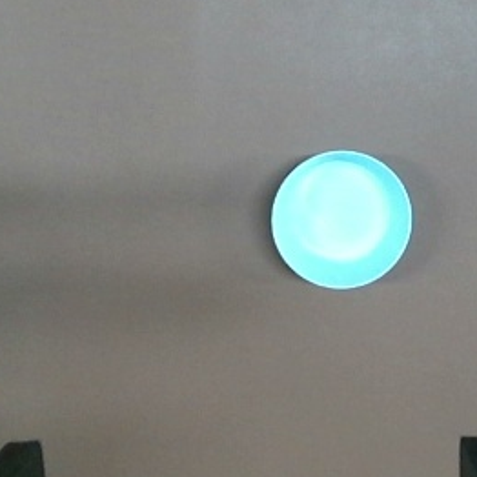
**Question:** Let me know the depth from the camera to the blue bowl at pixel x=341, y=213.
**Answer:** 63.0 cm or so.

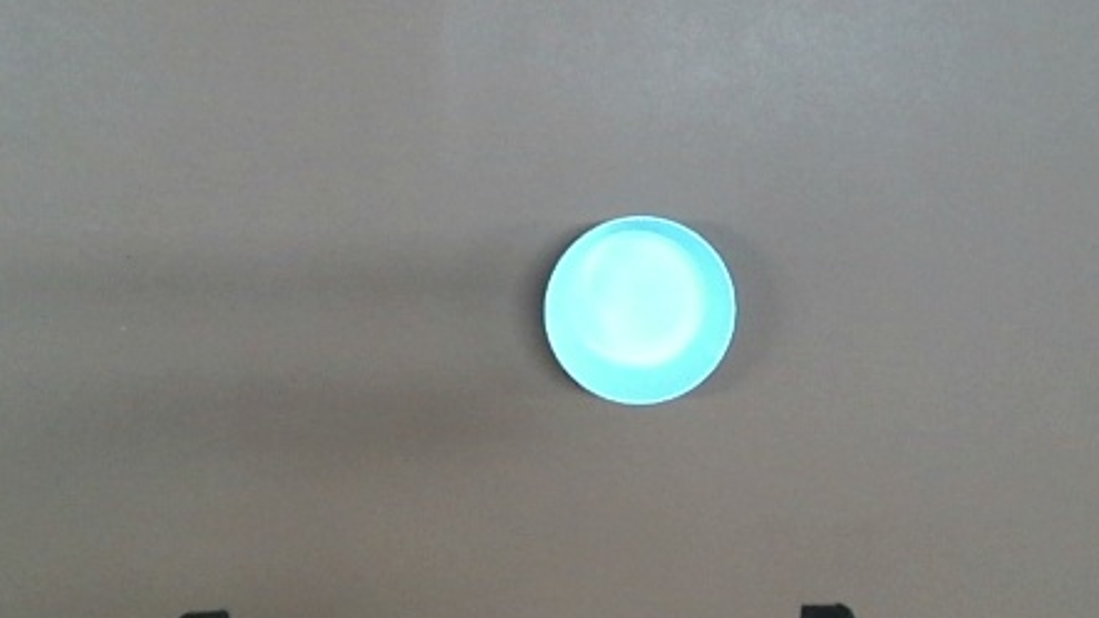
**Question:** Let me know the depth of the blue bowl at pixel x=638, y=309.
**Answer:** 63.2 cm or so.

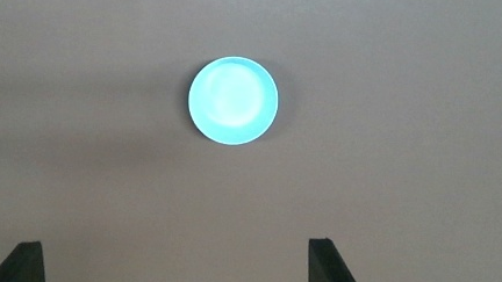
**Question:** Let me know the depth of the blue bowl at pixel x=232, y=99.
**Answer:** 63.1 cm or so.

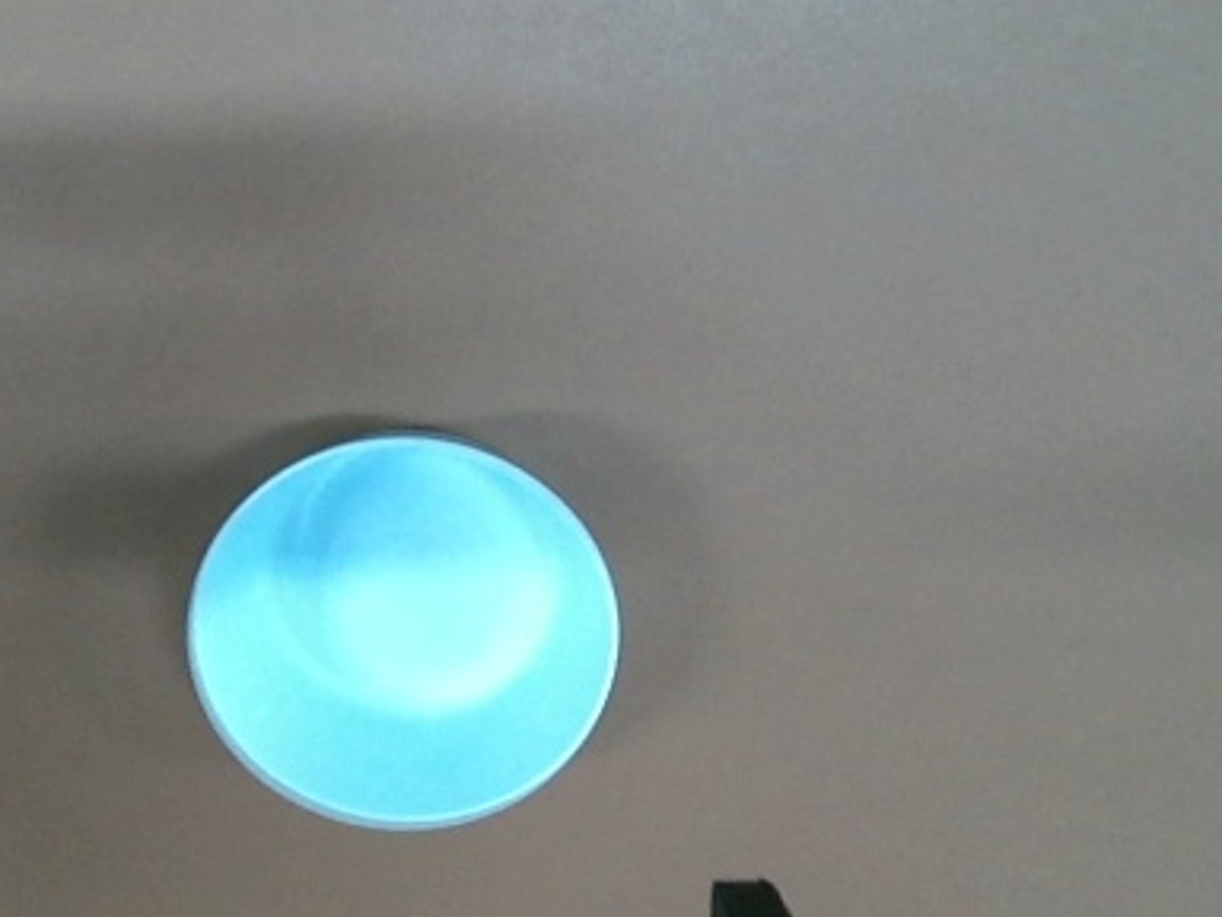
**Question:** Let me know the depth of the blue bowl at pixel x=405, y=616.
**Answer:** 38.1 cm or so.

